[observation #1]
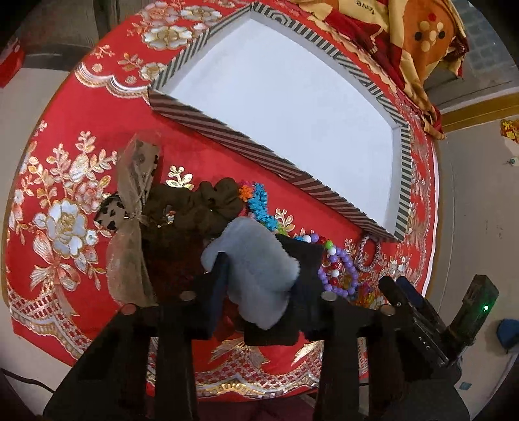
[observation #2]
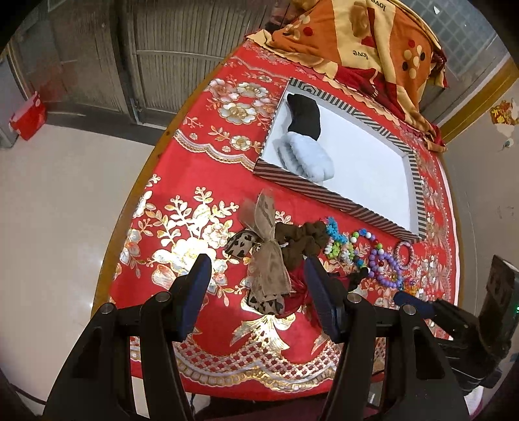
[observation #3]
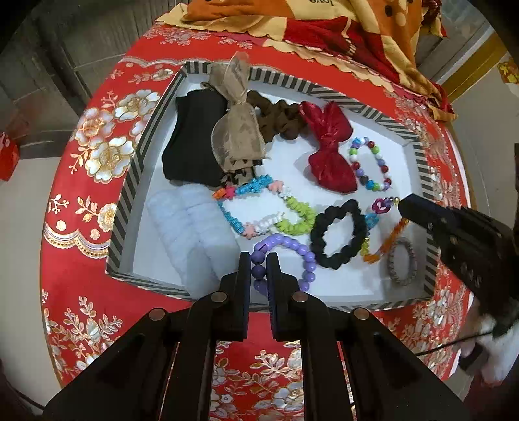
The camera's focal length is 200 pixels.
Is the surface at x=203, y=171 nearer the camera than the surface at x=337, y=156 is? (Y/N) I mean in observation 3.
Y.
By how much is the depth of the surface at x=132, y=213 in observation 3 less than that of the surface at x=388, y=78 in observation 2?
27.4cm.
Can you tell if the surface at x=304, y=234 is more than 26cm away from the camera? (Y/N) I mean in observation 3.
N.
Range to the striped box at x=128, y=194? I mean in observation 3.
13.5cm.
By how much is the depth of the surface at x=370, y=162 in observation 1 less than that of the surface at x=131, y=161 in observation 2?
81.0cm.
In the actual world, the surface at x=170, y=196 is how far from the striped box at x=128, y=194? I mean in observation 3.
4.2cm.
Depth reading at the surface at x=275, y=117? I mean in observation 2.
29.4cm.
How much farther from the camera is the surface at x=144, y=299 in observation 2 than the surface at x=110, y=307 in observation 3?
4.6cm.
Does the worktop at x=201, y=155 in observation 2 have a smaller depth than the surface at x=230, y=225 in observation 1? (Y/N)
N.
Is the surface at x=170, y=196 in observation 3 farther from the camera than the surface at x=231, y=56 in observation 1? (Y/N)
N.
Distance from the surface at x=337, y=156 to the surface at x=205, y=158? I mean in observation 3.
13.1cm.
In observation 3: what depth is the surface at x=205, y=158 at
14.9cm.
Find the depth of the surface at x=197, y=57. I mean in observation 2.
69.8cm.
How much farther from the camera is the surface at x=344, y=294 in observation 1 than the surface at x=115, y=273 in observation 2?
3.5cm.
